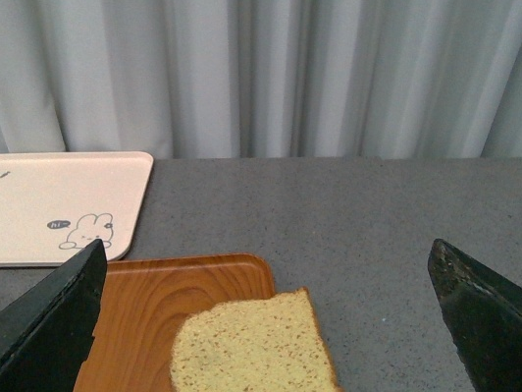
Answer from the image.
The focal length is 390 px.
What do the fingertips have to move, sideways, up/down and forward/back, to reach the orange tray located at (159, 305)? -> 8.4 cm to the left, then 28.1 cm down, then 21.5 cm forward
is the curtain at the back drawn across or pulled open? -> drawn across
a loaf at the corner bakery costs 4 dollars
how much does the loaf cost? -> 4 dollars
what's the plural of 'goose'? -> geese
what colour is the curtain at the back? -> the curtain is a light grey.
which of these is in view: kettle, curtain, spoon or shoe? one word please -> curtain
